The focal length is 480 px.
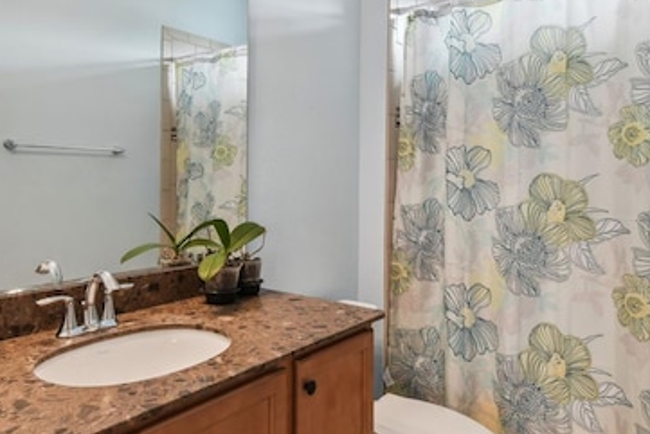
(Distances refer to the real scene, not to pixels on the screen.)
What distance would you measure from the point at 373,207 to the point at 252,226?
2.56 feet

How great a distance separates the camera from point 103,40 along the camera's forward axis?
121 centimetres

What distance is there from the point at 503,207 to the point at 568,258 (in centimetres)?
28

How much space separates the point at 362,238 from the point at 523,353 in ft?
2.52

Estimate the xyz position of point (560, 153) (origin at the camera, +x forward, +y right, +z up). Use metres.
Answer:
(1.78, 0.86, 0.24)

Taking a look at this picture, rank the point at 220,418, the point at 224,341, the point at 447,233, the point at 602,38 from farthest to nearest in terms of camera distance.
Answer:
1. the point at 447,233
2. the point at 602,38
3. the point at 224,341
4. the point at 220,418

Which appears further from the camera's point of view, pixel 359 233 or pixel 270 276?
pixel 359 233

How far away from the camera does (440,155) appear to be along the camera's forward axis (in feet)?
6.66

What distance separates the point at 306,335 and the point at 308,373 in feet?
0.27

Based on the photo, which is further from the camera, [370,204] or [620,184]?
[370,204]

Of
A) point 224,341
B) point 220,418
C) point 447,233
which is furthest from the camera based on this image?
point 447,233

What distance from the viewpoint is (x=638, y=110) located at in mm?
1662

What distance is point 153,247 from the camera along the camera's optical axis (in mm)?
1367

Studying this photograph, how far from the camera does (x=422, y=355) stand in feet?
6.97

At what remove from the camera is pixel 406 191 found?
2.10 meters

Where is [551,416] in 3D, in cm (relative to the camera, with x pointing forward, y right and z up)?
(189, 84, -74)

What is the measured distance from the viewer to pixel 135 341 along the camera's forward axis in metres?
1.15

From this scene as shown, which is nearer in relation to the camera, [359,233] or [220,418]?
[220,418]

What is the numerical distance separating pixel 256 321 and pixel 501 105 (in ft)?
4.21

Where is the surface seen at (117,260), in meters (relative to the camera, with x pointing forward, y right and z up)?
(1.28, -0.56, -0.11)

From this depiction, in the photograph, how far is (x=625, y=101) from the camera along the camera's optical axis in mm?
1677

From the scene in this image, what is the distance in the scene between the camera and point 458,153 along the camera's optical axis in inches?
77.9

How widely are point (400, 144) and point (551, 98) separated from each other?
2.01ft
